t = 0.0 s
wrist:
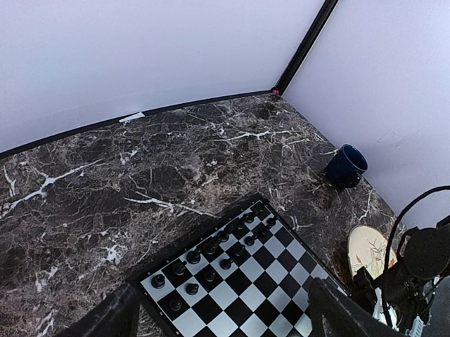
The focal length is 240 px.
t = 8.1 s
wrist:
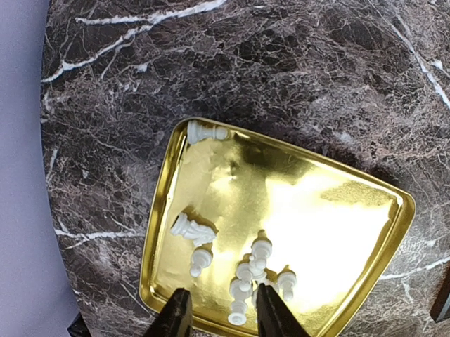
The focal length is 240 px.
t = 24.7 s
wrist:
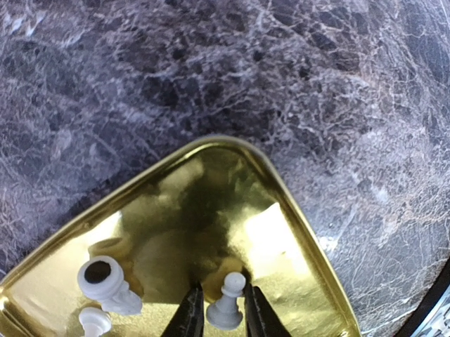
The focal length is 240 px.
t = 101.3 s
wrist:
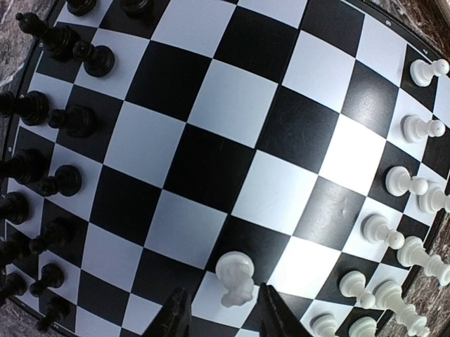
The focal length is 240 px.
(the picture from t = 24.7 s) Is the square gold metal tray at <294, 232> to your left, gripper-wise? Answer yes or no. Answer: no
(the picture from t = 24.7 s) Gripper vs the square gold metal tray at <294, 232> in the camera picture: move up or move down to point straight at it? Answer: up
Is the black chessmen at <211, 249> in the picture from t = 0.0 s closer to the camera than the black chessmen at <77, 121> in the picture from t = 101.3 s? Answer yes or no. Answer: no
